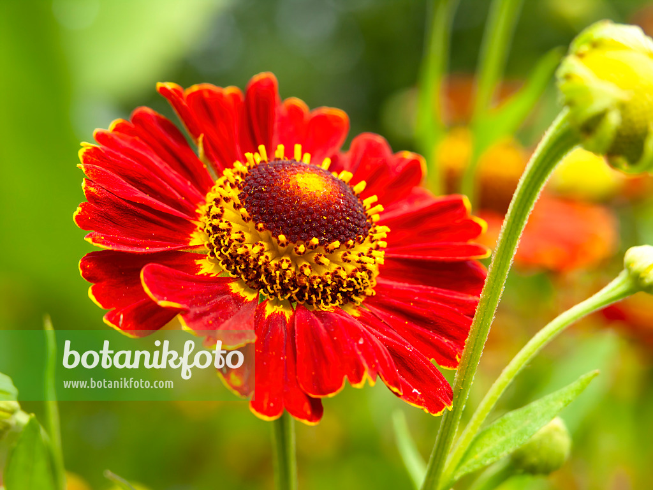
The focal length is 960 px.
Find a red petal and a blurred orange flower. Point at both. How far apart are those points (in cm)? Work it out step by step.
Red petal: at (129, 287), depth: about 9.9 cm
Blurred orange flower: at (549, 216), depth: about 20.2 cm
Gap in the image plane: about 6.8 cm
Depth gap = 20.2 - 9.9 = 10.3 cm
Distance = sqrt(gap in the image plane^2 + depth gap^2) = sqrt(6.8^2 + 10.3^2) = 12.3 cm
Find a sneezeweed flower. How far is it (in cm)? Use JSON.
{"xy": [280, 246], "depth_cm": 11.0}
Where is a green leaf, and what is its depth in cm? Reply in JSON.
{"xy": [518, 427], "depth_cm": 9.6}
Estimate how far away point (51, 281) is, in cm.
21.7
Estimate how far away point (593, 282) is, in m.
0.20
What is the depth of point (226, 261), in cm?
10.9
